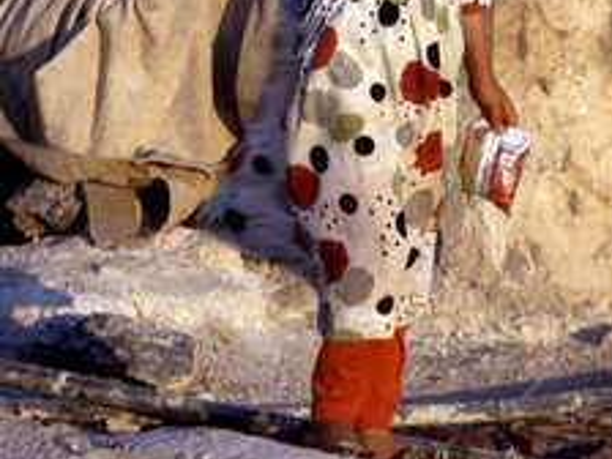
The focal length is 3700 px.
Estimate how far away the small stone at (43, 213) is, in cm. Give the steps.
Edges: (5, 208), (82, 208)
Actual size ~ 16.1 cm
Apparent size = 82 - 5 = 77 px
Depth = focal length * actual size / apparent size = 3700 * 16.1 / 77 = 773.6 cm
